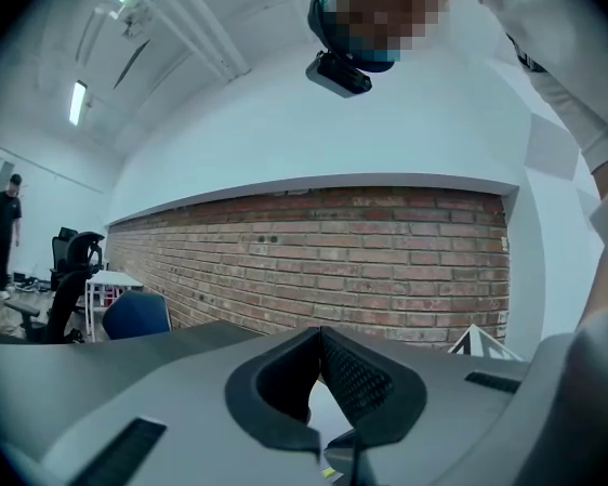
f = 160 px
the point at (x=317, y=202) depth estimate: 0.765 meters
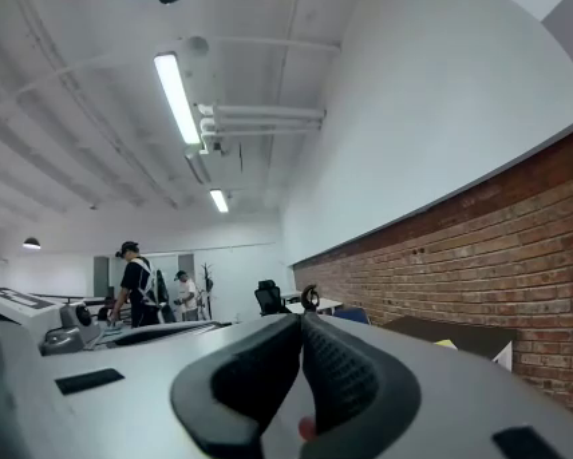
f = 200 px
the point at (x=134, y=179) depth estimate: 4.049 meters
